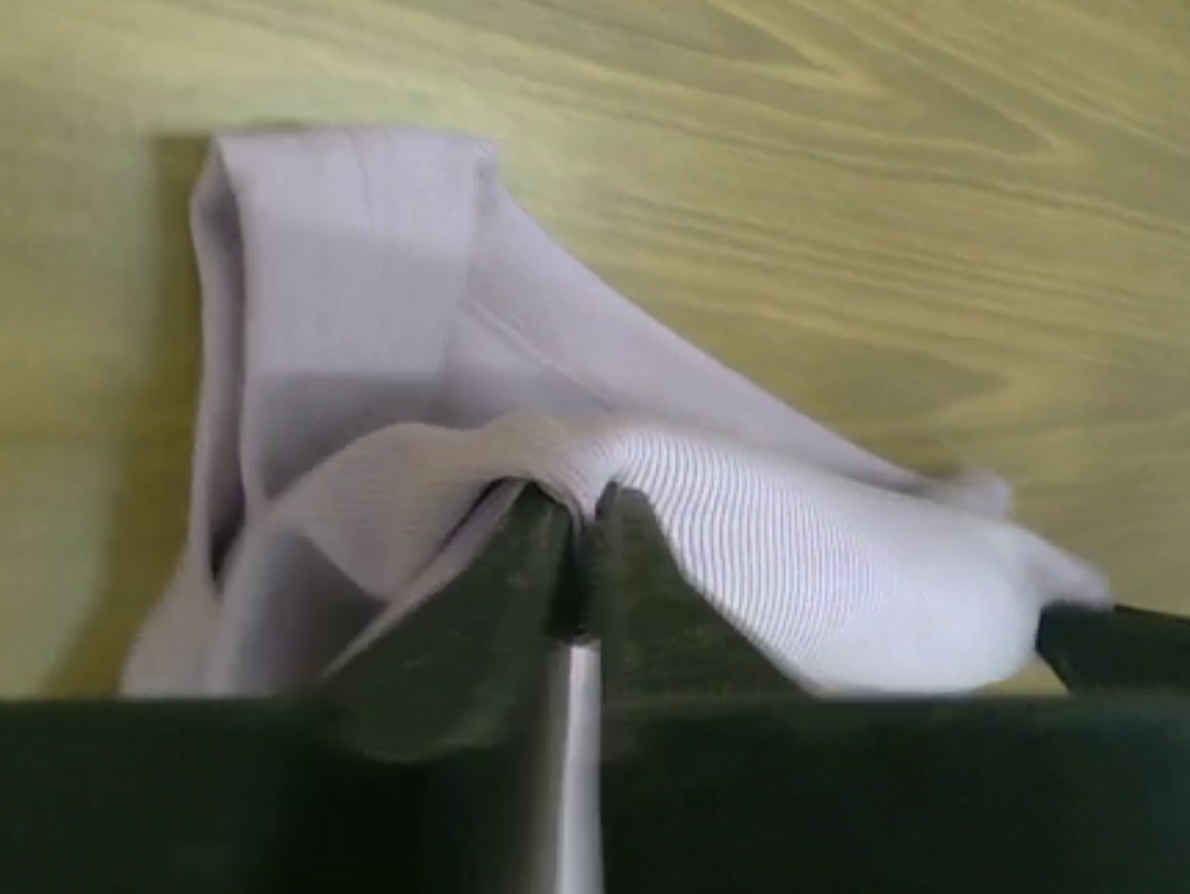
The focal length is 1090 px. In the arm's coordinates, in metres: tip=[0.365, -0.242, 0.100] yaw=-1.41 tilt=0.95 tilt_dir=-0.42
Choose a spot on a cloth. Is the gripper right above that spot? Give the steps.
Cloth: pixel (416, 358)
Spot straight below the gripper: (383, 436)
Gap right in the image ≈ 0.007 m
Gap up in the image ≈ 0.014 m
Image right, in the arm's axes = (cos(yaw), sin(yaw)) = (cos(-1.41), sin(-1.41)) = (0.160, -0.987)
Image up, in the arm's axes = (-sin(yaw), cos(yaw)) = (0.987, 0.160)
Move = gap right * image right + gap up * image up = 0.007 * (0.160, -0.987) + 0.014 * (0.987, 0.160) = (0.015, -0.005) m
Target = tip + move = (0.365, -0.242) + (0.015, -0.005) = (0.380, -0.247) m
Distance to move = sqrt(0.015^2 + (-0.005)^2) = 0.016 m
Lined up (within 0.02 m)? 0.016 < 0.02, so yes
